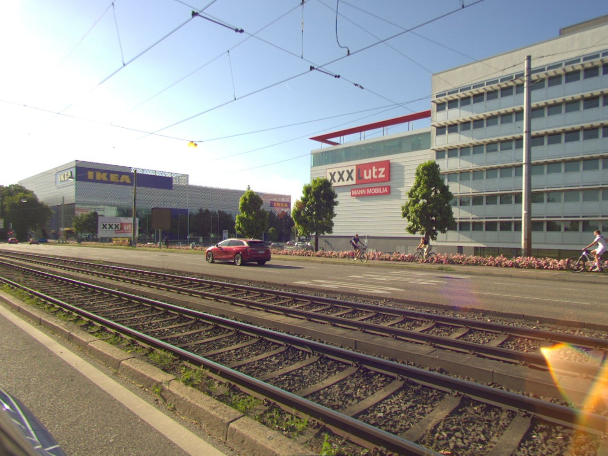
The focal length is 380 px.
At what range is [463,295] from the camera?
36.2ft

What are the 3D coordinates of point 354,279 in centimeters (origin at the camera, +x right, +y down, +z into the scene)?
(209, 206, 1543)

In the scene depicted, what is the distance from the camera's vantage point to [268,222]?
44.8 metres

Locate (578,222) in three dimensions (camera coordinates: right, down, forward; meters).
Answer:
(31.42, -0.62, 41.93)

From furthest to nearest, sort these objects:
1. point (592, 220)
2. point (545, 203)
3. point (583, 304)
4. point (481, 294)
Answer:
1. point (545, 203)
2. point (592, 220)
3. point (481, 294)
4. point (583, 304)

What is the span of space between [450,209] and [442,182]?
8.80 ft

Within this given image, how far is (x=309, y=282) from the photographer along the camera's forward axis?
14.5 metres

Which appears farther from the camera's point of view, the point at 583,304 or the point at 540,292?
the point at 540,292

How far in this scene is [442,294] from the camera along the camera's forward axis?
11.2 m

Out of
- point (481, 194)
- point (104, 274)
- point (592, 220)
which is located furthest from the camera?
point (481, 194)

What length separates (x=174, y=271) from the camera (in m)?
19.6

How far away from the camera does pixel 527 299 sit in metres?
10.1

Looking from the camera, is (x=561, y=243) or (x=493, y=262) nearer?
(x=493, y=262)

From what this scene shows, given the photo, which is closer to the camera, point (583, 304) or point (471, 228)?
point (583, 304)

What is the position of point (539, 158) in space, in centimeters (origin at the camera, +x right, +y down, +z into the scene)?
(2876, -824, 4489)

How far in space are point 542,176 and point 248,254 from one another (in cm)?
4042

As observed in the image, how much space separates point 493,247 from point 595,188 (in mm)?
13025

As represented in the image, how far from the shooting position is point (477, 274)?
684 inches

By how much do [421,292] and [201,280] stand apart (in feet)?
27.2

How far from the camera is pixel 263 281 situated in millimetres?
14865

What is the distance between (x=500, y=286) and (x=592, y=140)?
129 ft

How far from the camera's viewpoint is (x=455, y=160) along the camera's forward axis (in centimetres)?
5260

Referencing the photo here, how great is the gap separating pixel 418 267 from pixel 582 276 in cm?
775
